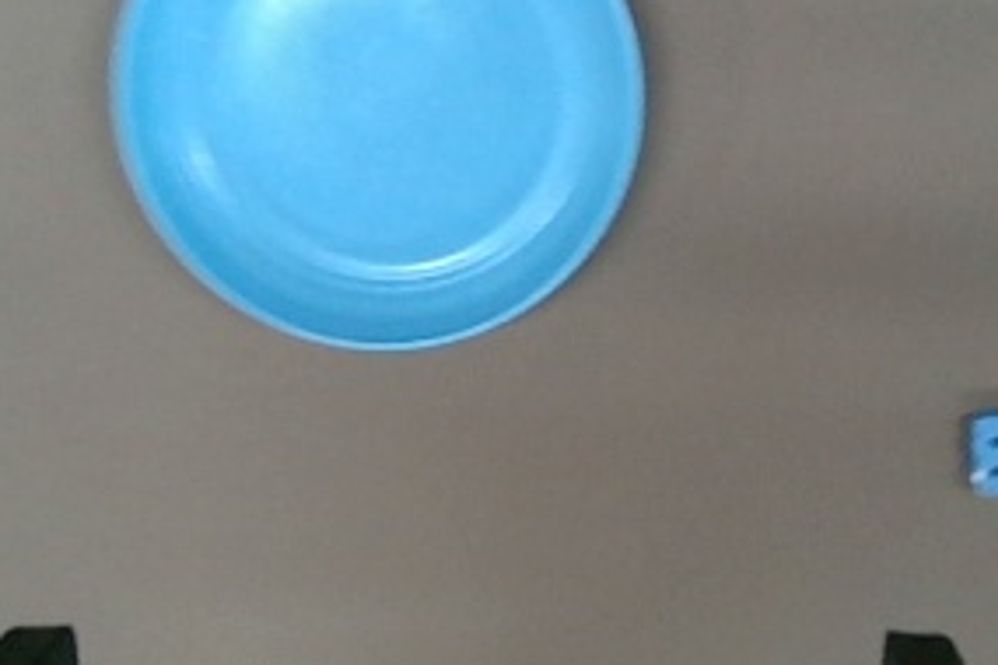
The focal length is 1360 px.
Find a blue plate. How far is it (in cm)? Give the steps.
Pixel: (379, 78)
Edges: (113, 91), (642, 91)
Apparent size = 642 - 113 = 529 px
Real size ≈ 20.1 cm
Distance = focal length · real size / apparent size = 1360 · 20.1 / 529 = 51.7 cm
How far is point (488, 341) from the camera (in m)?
0.567
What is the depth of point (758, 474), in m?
0.584
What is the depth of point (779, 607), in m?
0.598
